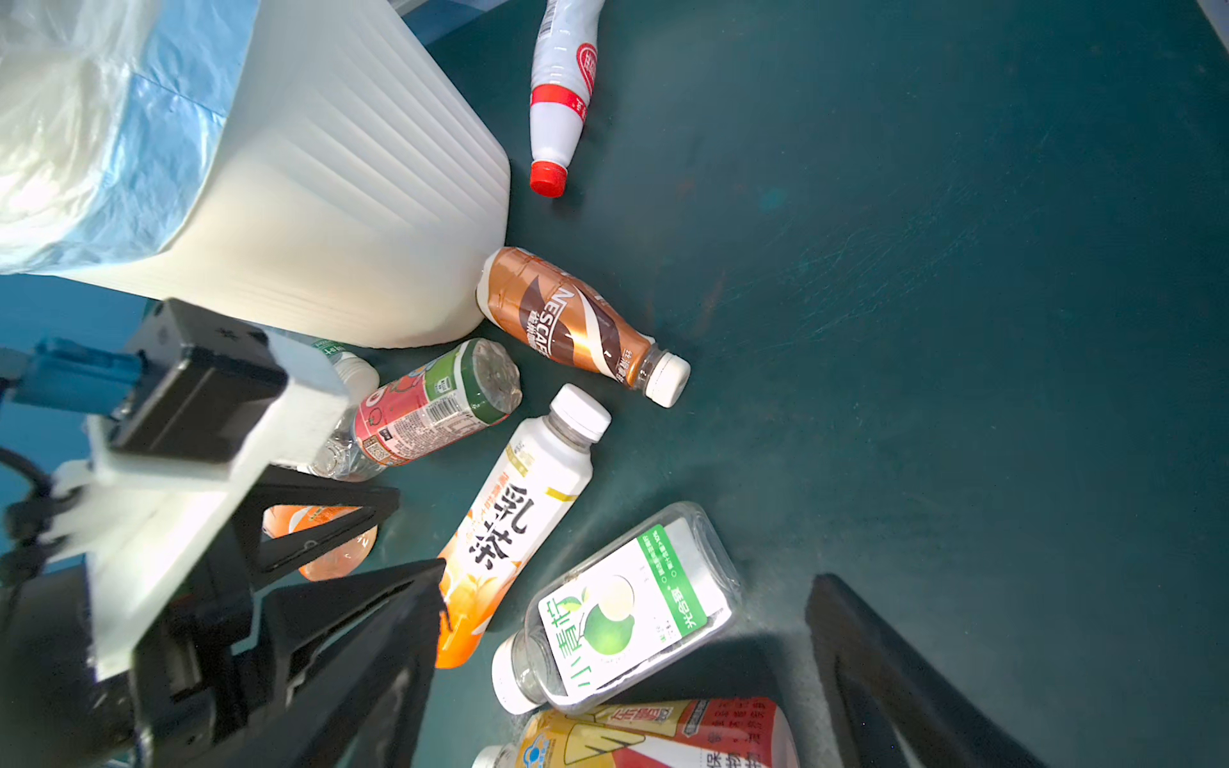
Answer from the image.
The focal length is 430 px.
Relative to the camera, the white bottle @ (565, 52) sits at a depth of 362 mm.
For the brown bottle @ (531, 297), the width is 50 mm.
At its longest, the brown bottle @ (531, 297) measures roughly 162 mm.
